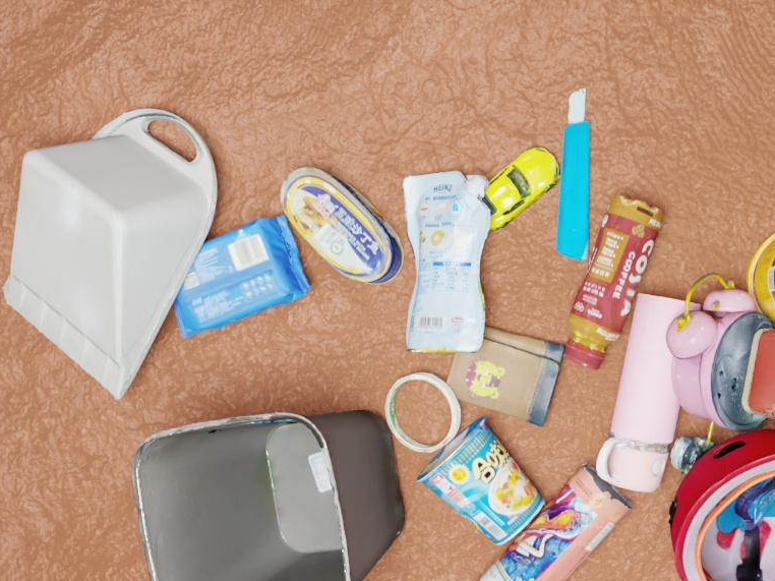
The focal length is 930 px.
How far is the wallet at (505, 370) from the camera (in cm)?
99.2
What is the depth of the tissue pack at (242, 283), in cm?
101.3
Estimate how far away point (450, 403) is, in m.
0.996
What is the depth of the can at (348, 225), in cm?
99.5
